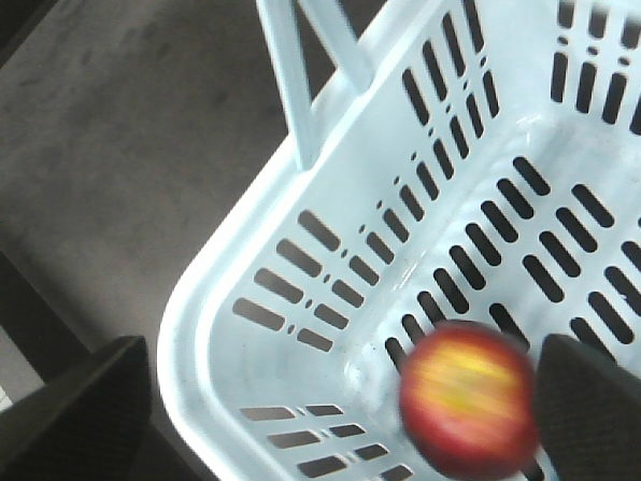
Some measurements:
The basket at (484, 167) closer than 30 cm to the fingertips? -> Yep.
